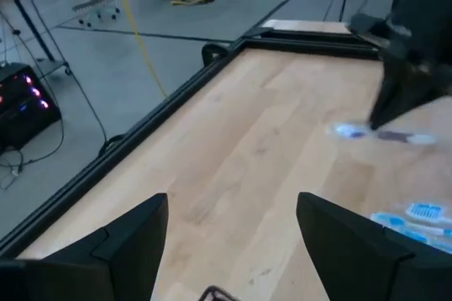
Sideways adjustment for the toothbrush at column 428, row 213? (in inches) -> right 9.1 inches
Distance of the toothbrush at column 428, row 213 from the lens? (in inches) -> about 11.5 inches
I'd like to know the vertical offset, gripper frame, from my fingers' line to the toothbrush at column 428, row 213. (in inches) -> down 4.1 inches
